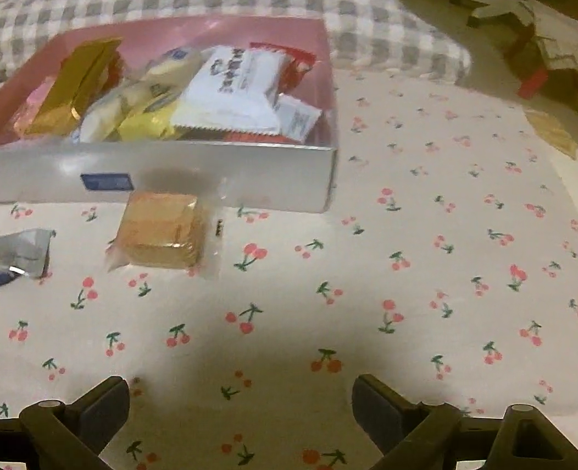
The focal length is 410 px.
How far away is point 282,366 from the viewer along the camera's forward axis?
0.566ft

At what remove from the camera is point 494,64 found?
3.846 feet

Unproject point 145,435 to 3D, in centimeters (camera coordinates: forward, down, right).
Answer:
(14.7, 8.2, -5.8)

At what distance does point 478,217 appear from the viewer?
9.45 inches

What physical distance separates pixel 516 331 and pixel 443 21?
159.1 cm

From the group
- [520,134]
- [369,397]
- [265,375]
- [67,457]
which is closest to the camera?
[67,457]

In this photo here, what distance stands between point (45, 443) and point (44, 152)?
0.188 m

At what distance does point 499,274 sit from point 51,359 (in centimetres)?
24.1

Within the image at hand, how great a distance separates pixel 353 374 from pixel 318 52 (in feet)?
0.881

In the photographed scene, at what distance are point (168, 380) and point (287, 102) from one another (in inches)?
7.25

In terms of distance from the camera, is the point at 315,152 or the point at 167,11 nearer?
the point at 315,152

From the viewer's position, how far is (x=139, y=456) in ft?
0.461

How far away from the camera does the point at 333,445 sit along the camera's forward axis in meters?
0.150

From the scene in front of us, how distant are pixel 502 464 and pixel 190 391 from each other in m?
0.134

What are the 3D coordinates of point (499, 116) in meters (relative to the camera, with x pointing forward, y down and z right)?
(0.328, -0.111, 0.193)

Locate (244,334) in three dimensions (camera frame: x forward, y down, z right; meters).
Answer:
(0.182, 0.045, -0.020)

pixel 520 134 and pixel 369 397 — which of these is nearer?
pixel 369 397

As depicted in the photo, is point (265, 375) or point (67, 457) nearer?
point (67, 457)

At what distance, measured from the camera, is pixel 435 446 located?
7.1cm

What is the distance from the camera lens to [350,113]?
0.304 metres

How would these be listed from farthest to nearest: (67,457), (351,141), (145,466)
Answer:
(351,141), (145,466), (67,457)

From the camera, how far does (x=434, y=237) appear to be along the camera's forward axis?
0.227 meters

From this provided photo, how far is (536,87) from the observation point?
99.2 centimetres
